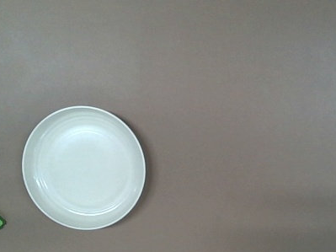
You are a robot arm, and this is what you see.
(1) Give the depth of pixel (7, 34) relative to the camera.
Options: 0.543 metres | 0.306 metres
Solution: 0.543 metres
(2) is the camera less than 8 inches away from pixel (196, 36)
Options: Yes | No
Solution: No
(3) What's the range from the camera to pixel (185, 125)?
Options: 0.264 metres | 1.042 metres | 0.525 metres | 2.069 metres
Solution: 0.525 metres
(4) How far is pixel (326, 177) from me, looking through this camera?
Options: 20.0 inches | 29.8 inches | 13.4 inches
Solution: 20.0 inches
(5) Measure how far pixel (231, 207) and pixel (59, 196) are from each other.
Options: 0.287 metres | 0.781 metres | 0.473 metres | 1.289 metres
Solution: 0.287 metres
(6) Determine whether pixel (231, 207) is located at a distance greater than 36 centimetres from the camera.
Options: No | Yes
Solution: Yes
